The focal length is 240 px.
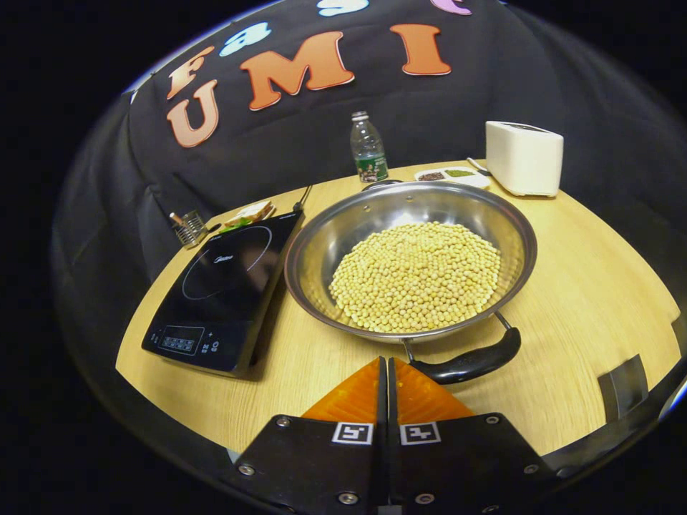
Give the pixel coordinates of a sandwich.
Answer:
(247, 213)

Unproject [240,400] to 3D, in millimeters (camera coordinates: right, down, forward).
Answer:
(-114, 160, 174)

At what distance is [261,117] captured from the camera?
59.2 cm

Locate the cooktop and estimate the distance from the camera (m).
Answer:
(219, 285), 0.278 m

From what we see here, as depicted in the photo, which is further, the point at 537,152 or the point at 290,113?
the point at 290,113

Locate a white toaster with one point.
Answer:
(524, 157)

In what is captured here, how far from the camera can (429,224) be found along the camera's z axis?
288 mm

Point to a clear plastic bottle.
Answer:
(368,147)

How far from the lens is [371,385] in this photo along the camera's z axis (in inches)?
4.09

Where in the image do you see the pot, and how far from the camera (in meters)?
(412, 215), 0.303 meters

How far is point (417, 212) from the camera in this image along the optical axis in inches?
11.80

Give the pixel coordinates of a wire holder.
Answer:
(189,227)

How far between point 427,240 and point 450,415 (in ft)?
0.756

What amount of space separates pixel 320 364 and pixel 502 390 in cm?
16.0

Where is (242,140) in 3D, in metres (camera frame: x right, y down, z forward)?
(-0.371, -0.451, 0.643)

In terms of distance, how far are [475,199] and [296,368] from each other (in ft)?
0.960

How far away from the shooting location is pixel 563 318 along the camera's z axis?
0.136 m

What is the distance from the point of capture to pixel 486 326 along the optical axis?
0.168 meters

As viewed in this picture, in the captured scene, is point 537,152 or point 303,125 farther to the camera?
point 303,125

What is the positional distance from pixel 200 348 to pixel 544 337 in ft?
1.110

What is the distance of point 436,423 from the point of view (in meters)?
0.056

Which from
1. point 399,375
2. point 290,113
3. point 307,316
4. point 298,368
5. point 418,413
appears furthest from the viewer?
point 290,113

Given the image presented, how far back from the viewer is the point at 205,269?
0.334 meters
